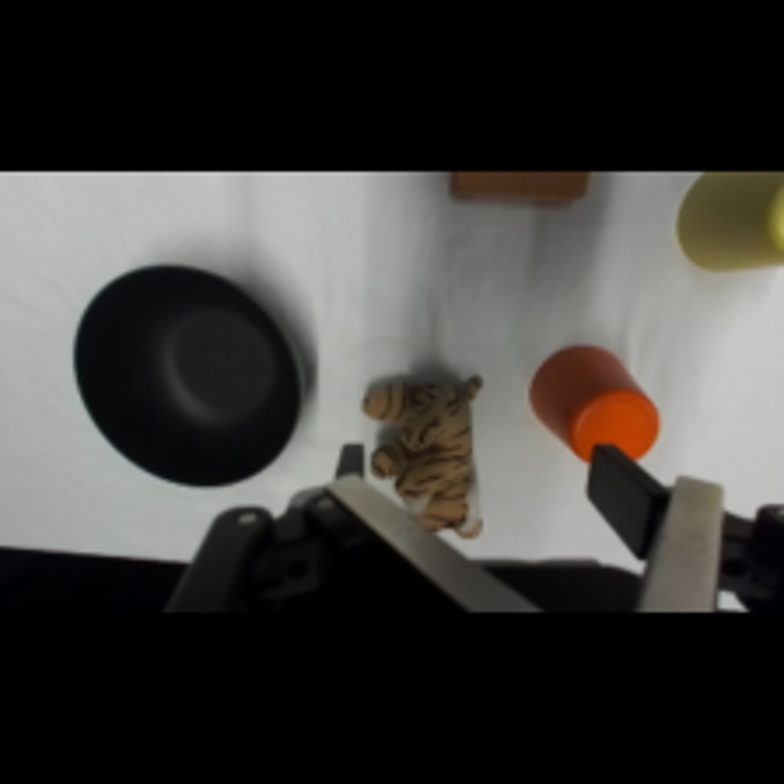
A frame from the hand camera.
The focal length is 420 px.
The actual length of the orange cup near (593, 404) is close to 9cm.
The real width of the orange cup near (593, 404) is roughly 6cm.
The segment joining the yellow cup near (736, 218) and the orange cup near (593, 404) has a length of 14cm.
